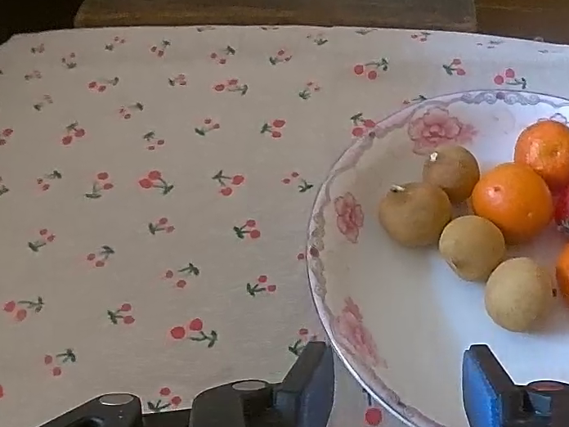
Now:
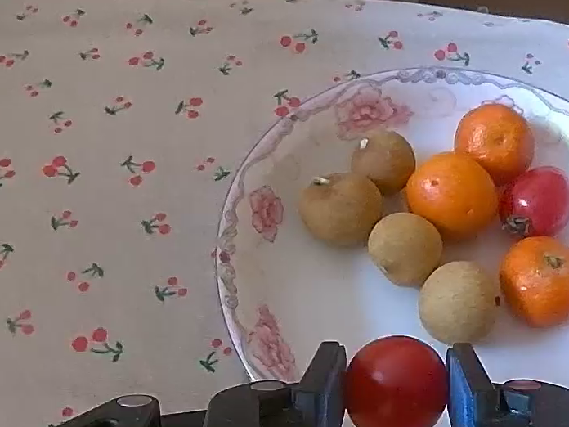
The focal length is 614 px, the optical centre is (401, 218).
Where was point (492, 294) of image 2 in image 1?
[549, 287]
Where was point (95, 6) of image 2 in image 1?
[179, 37]
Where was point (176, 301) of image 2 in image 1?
[267, 296]
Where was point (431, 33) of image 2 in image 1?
[490, 60]
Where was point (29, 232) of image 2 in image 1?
[127, 236]
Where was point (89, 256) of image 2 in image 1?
[185, 257]
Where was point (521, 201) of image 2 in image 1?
out of view
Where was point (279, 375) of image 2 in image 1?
[362, 352]
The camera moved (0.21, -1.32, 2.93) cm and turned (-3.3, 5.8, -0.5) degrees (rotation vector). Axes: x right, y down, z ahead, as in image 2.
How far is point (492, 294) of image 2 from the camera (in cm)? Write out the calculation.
Match in image 1: (549, 287)
Lens distortion: small
Corrected for the turn = (549, 287) rotated by (3.3, -5.8, 0.5) degrees = (484, 251)
Disparity in y = 251 - 294 = -43 px
Pixels from centre = 251 - 218 = 33 px
Depth = (focal length · move down - pixels from centre · move ahead) / disparity = (614 · (-1.32) - 33 · 2.93) / (-43) = (-810.48 - 96.69) / (-43) = -907.17 / (-43) = 21.1 cm
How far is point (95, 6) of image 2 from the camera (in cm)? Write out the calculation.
Match in image 1: (179, 37)
Lens distortion: too large to triangulate
Estimated depth ≈ 30.3 cm
